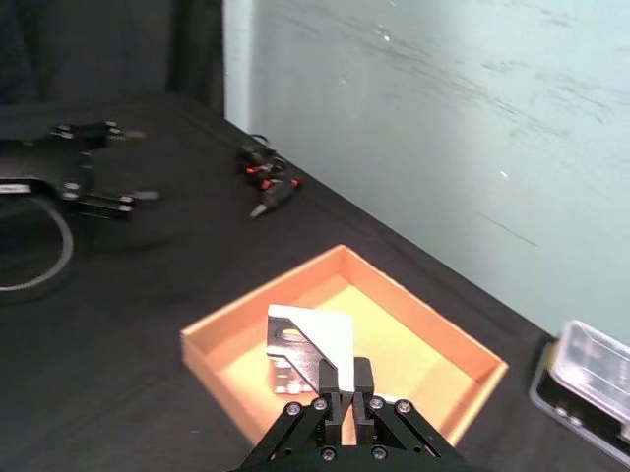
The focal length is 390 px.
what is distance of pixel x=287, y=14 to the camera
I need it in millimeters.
Roughly 913 mm
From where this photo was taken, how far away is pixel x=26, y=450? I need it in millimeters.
Roughly 258 mm
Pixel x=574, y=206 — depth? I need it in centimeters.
Roughly 61.3 cm
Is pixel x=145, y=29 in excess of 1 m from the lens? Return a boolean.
False
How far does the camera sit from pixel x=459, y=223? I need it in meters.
Roughly 0.769 m
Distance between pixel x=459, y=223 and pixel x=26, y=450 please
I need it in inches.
Roughly 28.4 in
